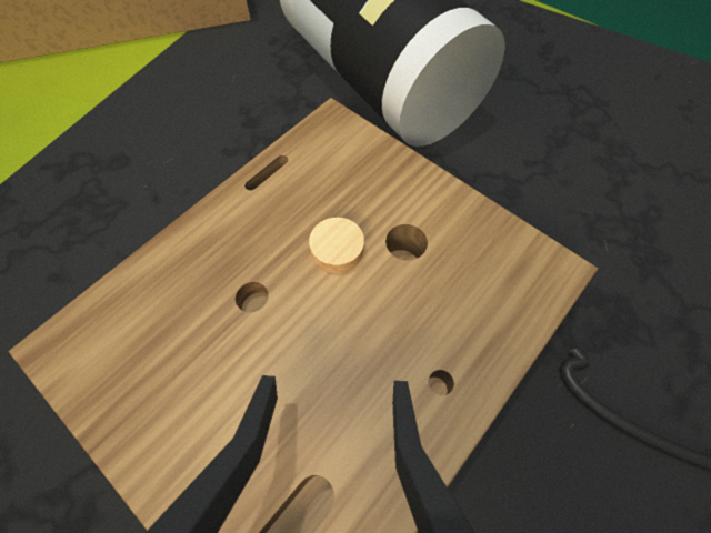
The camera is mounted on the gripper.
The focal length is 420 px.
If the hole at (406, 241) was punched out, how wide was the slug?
1.8 centimetres

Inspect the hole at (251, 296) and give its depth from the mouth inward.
1.2 centimetres

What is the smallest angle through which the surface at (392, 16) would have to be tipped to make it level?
31°

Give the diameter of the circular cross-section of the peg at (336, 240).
2.3 centimetres

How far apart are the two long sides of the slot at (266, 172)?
0.6 centimetres

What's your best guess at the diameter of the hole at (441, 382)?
1.0 centimetres

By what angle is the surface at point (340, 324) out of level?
0°

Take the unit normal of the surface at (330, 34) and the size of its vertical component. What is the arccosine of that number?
77°

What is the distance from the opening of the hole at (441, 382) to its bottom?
1.4 centimetres

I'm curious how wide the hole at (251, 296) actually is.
1.4 centimetres

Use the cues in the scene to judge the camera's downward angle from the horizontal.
63°

